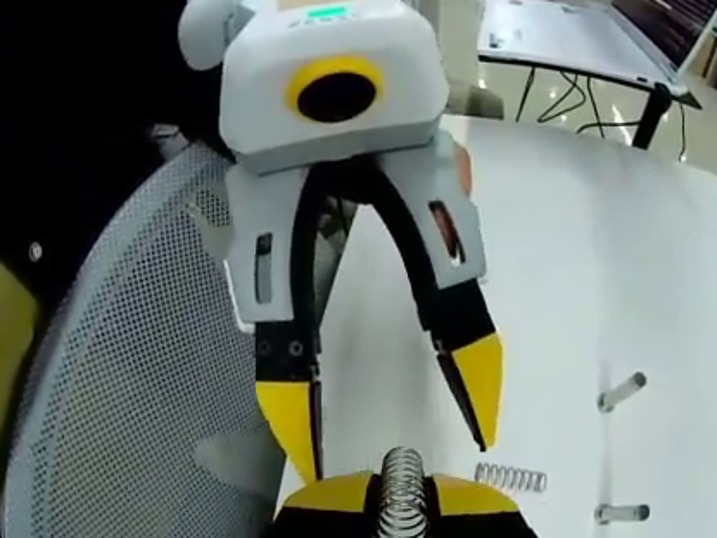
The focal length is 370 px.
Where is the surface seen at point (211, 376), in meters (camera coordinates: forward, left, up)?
(0.259, 0.116, -0.079)

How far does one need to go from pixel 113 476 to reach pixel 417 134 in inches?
10.55

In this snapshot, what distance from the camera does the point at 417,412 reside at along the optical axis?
258 mm

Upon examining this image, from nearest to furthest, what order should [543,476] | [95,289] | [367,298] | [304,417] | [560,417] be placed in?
1. [304,417]
2. [95,289]
3. [543,476]
4. [560,417]
5. [367,298]

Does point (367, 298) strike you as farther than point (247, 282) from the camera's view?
Yes

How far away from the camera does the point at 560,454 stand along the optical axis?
0.711ft

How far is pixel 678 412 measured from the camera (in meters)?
0.209

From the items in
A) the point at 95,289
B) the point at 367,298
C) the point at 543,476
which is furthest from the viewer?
the point at 367,298

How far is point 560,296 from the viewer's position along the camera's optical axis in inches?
11.71

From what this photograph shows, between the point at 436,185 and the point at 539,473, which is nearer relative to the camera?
the point at 436,185

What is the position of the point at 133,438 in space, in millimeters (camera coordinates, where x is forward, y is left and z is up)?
(198, 159, -109)

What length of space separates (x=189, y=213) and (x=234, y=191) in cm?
12.9

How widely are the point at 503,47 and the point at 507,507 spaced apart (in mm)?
443

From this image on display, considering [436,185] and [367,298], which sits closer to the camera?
[436,185]

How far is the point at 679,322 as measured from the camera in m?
0.257

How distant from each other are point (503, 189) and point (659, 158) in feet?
1.010

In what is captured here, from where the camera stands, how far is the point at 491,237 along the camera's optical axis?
34.8 centimetres

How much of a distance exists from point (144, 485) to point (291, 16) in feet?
0.919

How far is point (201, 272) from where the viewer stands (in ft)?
0.842

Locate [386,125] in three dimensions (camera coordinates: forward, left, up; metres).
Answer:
(0.115, -0.008, 0.048)

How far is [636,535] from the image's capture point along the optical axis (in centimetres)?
16.0

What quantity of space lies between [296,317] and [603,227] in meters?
0.364

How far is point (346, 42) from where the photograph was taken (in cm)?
7.9
